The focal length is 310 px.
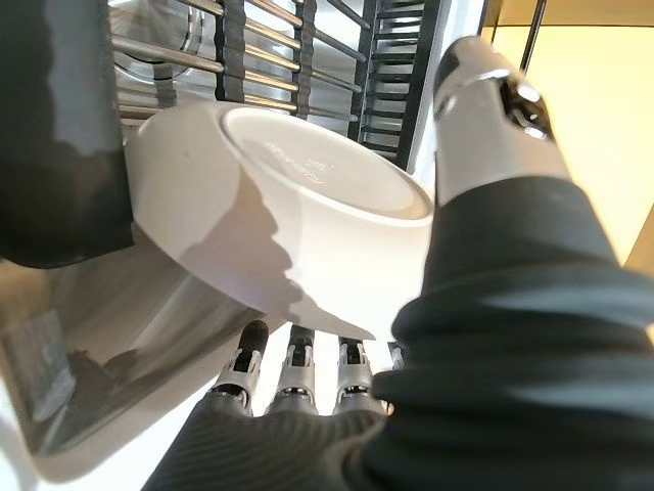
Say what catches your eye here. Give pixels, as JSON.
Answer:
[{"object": "plate", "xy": [287, 210]}]

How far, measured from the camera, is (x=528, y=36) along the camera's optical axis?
1.125ft

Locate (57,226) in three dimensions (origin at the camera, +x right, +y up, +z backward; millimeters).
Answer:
(-73, 7, -88)

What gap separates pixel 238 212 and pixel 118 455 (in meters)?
0.093

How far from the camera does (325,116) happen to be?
1.025ft

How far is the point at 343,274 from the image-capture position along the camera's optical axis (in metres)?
0.086

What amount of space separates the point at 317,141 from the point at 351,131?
8.08 inches

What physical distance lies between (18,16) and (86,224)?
2.01 inches

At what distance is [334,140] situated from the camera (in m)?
0.167

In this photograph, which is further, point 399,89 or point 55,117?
point 399,89

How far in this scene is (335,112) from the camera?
32.1cm

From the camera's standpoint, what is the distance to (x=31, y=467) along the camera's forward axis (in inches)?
3.33

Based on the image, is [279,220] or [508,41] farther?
[508,41]

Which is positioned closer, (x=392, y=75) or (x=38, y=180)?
(x=38, y=180)

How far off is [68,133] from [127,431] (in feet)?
0.319

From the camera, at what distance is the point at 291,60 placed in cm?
25.2

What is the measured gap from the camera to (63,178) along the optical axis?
86 mm

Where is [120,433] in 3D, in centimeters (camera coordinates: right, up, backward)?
(-6.8, -6.2, -10.8)
